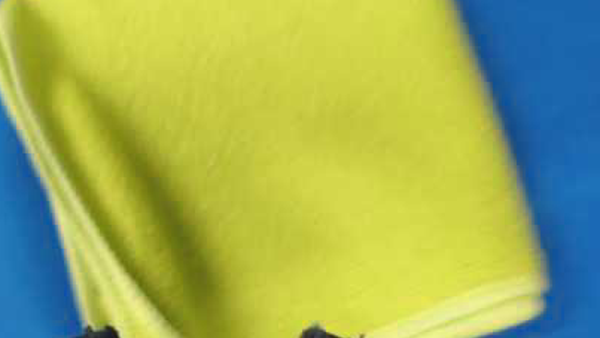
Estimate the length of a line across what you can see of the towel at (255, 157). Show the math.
True span ≈ 14.4 cm
Opposite edges: (56, 221), (484, 85)
Span in the image = sqrt((484 - 56)^2 + (221 - 85)^2) = 449 px
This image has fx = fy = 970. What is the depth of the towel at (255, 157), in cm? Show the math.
Depth = focal length * true span / span in the image = 970 * 14.4 / 449 = 31.1 cm
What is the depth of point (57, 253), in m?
0.320
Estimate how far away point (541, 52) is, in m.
0.313
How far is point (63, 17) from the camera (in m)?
0.313
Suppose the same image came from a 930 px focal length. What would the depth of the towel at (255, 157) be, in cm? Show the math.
Depth = focal length * true span / span in the image = 930 * 14.4 / 449 = 29.8 cm
